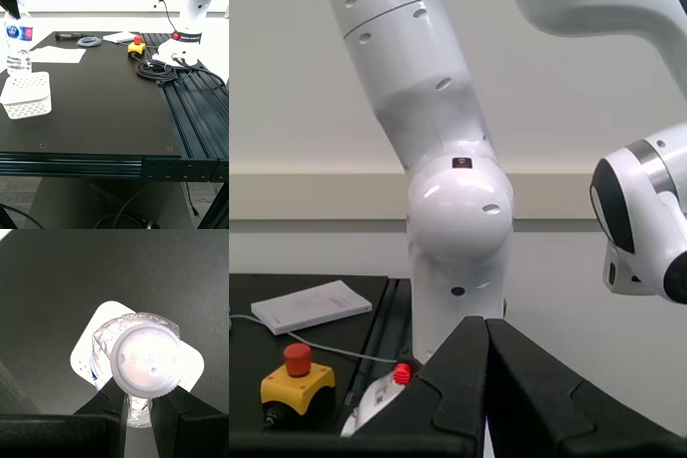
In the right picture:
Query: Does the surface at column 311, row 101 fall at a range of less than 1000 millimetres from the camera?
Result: yes
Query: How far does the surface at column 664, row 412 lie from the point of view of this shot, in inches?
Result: 33.6 inches
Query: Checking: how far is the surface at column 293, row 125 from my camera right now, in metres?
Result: 0.708 metres
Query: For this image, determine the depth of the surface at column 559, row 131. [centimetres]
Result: 73.4 centimetres
